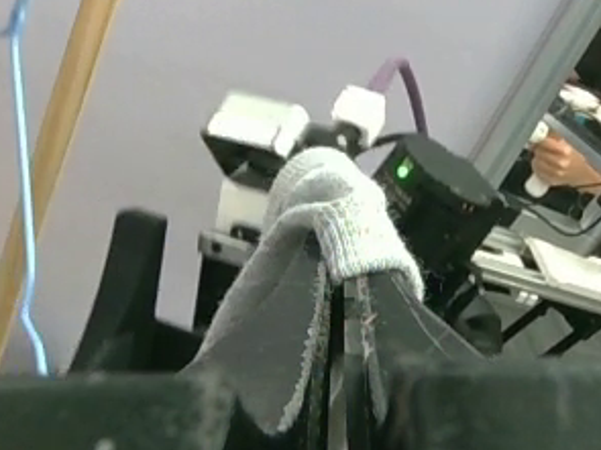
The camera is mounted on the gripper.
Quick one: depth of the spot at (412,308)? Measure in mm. 102 mm
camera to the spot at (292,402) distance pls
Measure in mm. 71 mm
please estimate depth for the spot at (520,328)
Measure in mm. 2098 mm
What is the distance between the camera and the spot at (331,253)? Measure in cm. 12.3 cm
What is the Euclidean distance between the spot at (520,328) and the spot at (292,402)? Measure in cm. 212.3 cm
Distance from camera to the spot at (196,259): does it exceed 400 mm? Yes
